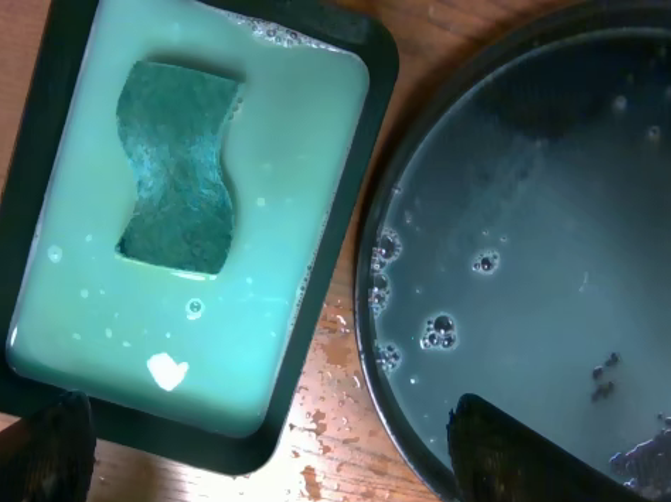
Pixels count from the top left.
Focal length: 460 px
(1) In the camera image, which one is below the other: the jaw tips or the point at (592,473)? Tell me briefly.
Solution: The point at (592,473) appears below the jaw tips in the camera image.
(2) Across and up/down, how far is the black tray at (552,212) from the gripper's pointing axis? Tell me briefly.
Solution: The gripper should go 18.2 cm right and 3.3 cm down.
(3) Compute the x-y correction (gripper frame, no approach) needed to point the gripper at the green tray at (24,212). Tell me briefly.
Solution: Go 14.7 cm left and 2.5 cm down.
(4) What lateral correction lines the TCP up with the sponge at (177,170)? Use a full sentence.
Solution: The TCP must translate sideways to align with the sponge at (177,170), by 5.3 cm left.
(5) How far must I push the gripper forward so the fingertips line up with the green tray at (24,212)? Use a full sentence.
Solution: Moving straight along its axis, the tool tip reaches the level of the green tray at (24,212) after 18.4 cm.
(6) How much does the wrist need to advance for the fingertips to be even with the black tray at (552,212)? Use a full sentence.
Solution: Along the gripper's pointing direction, the black tray at (552,212) lies ahead of the fingertips by 20.8 cm.
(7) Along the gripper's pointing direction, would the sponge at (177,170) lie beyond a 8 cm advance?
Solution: yes
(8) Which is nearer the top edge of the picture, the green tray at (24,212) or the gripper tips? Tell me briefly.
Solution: The green tray at (24,212) is closer to the top edge than the gripper tips.
